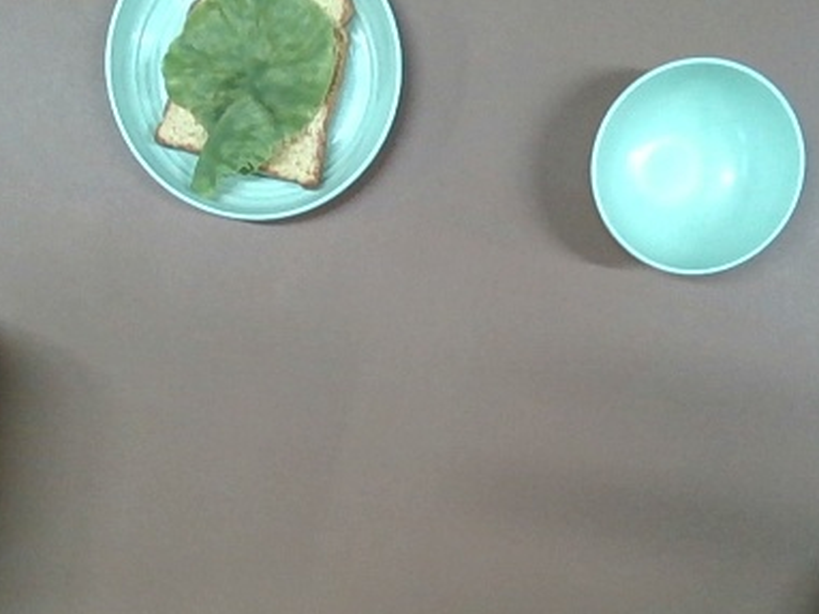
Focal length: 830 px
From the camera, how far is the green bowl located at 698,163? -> Estimated at 0.565 meters.
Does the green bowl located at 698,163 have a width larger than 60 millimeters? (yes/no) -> Yes
